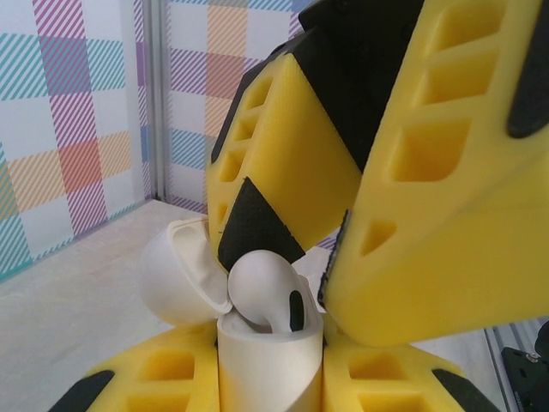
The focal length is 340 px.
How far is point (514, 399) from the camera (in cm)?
41.8
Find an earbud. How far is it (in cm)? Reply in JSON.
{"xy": [266, 289], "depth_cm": 6.5}
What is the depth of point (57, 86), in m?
0.553
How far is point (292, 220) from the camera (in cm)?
9.2
